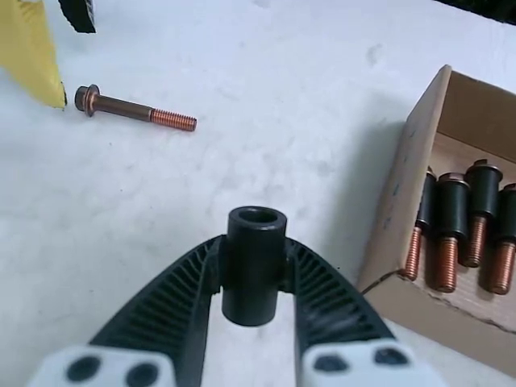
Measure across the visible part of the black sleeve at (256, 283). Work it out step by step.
Actual span ~ 4.4 cm
Endpoints: (256, 206), (256, 326)
Apparent span = 326 - 206 = 120 px
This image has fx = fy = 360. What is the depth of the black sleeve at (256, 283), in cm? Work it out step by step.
Depth = focal length * actual span / apparent span = 360 * 4.4 / 120 = 13.2 cm
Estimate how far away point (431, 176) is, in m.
0.22
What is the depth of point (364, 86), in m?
0.29
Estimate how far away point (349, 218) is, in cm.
21.9
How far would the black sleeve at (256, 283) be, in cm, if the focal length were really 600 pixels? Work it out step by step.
Depth = focal length * actual span / apparent span = 600 * 4.4 / 120 = 22.0 cm
